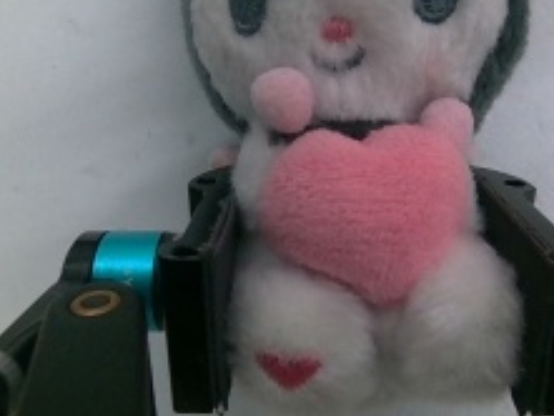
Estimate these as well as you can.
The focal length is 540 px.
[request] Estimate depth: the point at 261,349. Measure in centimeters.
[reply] Depth: 7.3 centimeters.
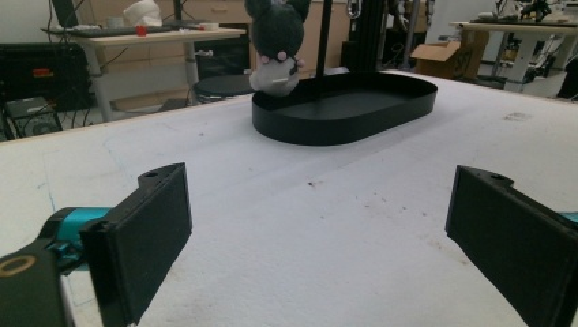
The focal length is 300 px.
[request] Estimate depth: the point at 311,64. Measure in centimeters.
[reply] Depth: 323.9 centimeters.
